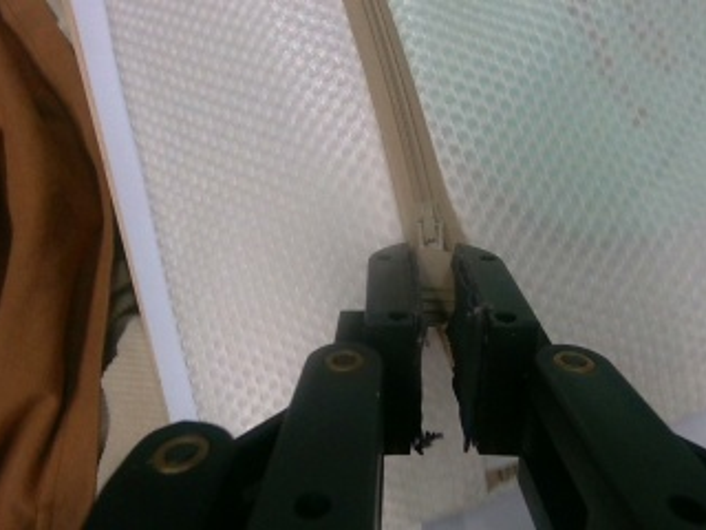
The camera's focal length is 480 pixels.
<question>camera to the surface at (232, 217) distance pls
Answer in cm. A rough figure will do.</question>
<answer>About 15 cm</answer>
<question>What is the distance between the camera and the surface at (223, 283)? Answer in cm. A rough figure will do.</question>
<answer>About 15 cm</answer>
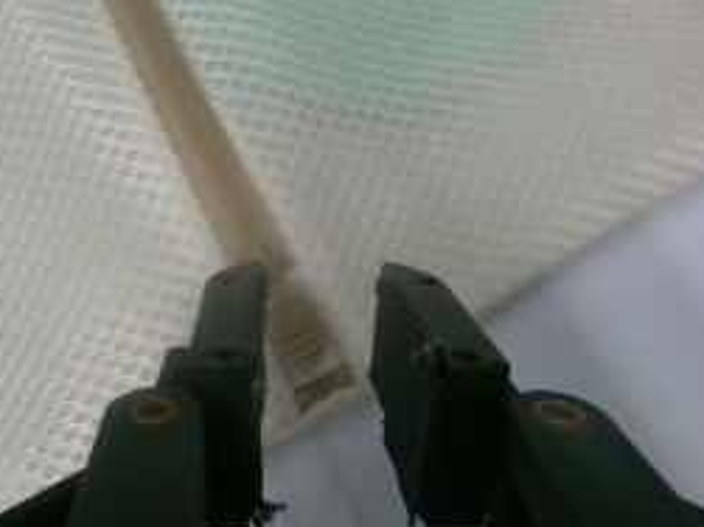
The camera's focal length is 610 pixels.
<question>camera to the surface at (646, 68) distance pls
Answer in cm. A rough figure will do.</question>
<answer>About 18 cm</answer>
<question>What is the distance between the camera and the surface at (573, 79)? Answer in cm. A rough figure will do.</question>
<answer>About 17 cm</answer>
